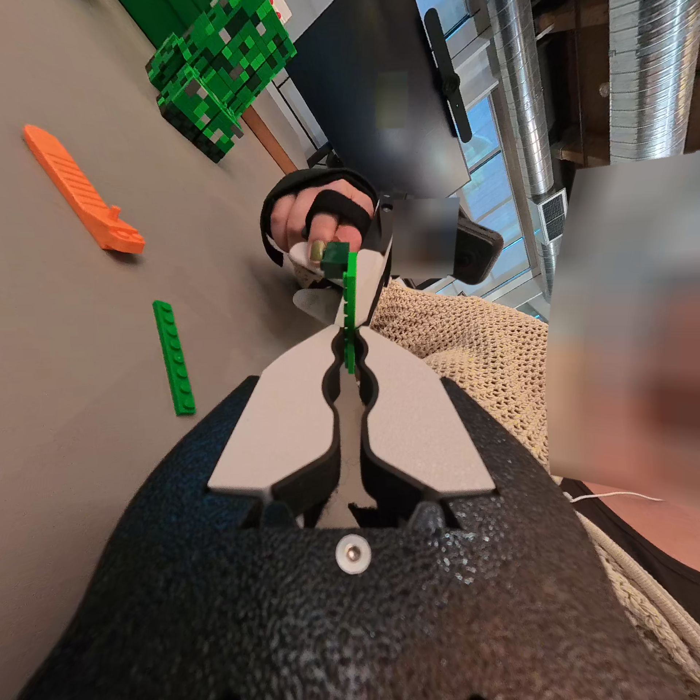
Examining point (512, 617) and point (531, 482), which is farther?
point (531, 482)

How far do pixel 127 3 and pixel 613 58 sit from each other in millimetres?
3012

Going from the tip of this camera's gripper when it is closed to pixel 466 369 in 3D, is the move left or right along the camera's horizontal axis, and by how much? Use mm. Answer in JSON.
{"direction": "right", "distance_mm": 124}

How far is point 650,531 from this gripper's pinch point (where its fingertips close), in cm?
29.3

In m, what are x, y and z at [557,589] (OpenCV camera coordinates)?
(0.034, 0.039, 0.048)

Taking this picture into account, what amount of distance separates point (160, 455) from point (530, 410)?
296 millimetres

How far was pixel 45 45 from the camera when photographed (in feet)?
0.64

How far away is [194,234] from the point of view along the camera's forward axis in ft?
0.74

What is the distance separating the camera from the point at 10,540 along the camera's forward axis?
0.242 ft

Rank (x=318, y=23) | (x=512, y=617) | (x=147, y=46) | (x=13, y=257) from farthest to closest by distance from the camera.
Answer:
(x=318, y=23)
(x=147, y=46)
(x=13, y=257)
(x=512, y=617)

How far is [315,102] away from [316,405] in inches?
114.06

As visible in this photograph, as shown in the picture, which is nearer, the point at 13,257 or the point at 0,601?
the point at 0,601

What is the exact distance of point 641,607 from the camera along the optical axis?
0.578ft

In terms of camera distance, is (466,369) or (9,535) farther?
(466,369)

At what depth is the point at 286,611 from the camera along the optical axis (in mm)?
43

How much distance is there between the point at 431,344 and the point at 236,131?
0.35m

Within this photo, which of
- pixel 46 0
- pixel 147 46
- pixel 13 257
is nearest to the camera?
pixel 13 257

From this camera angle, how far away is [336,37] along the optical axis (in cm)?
203.8

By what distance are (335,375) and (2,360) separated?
0.10 metres

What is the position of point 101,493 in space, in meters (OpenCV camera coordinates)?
(-0.080, 0.046, 0.094)

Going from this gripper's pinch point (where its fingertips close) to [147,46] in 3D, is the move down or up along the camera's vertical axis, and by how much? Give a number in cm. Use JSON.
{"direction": "up", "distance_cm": 37.7}

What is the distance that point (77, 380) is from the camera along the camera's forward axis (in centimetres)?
10.6

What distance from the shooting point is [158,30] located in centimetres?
38.6

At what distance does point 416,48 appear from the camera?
217.3 centimetres

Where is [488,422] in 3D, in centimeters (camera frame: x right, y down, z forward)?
(3.8, 2.0, 8.0)

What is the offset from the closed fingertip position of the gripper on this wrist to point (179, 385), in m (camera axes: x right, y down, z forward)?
(-0.080, 0.026, -0.007)

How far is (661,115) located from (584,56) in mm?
1241
